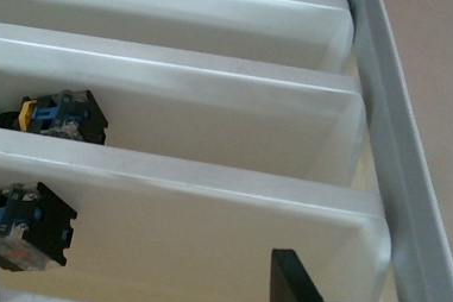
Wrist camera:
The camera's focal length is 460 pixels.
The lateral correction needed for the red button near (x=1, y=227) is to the left.
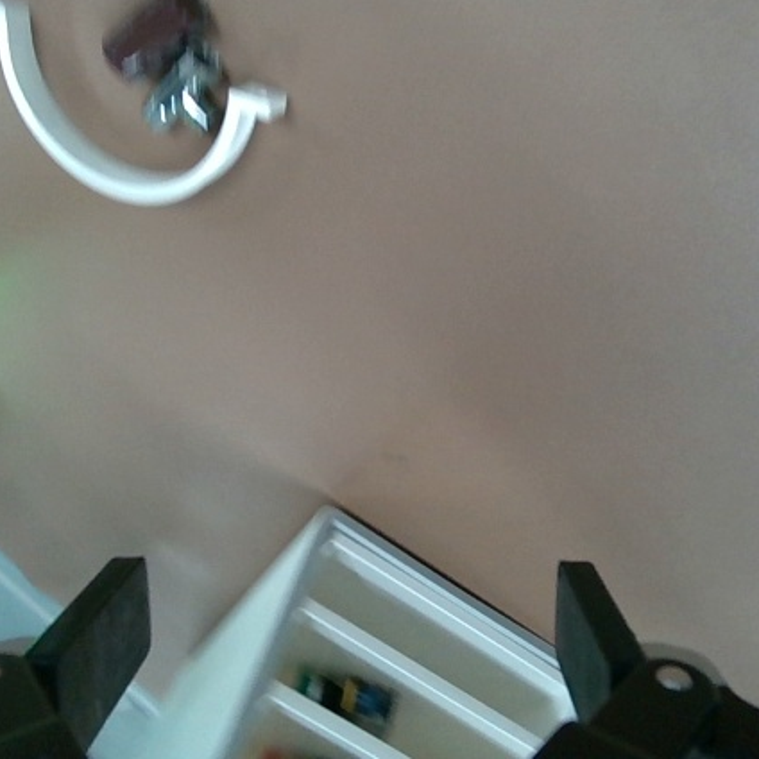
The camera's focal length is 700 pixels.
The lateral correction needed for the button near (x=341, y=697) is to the left.
